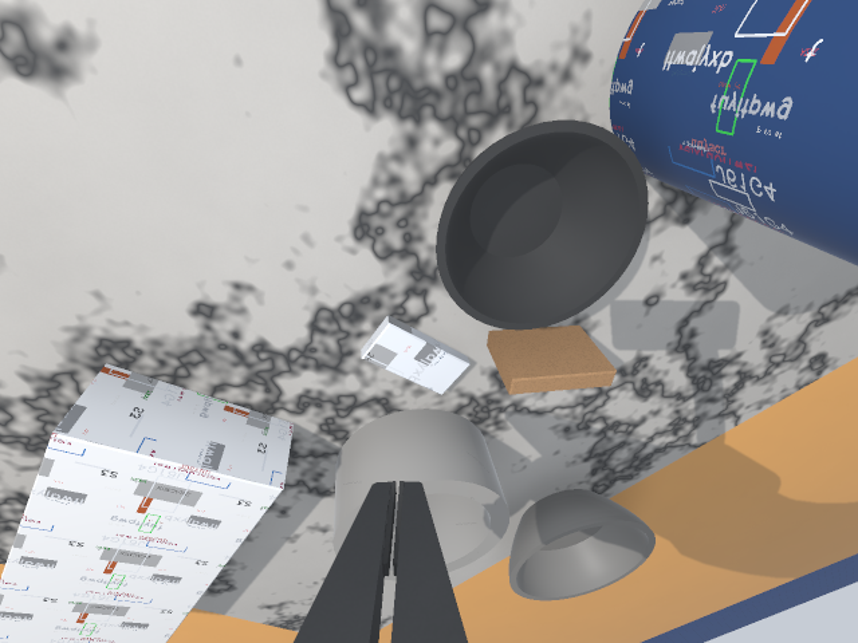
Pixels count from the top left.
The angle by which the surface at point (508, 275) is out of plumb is 35°.
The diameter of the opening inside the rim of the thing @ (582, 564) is 10.0cm.
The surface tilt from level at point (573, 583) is 71°.
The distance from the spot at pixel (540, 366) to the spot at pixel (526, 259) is 5.0cm.
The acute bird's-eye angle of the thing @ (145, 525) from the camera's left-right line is 55°.
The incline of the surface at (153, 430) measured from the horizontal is 90°.
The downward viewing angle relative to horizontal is 55°.
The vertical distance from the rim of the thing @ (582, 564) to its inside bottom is 2.9cm.
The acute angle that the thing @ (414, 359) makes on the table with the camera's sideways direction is 37°.
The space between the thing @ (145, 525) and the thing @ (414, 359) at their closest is 6.2cm.
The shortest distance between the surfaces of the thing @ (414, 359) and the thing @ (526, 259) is 4.0cm.
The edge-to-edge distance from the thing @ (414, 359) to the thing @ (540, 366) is 1.2cm.
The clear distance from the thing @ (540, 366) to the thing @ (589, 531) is 12.6cm.
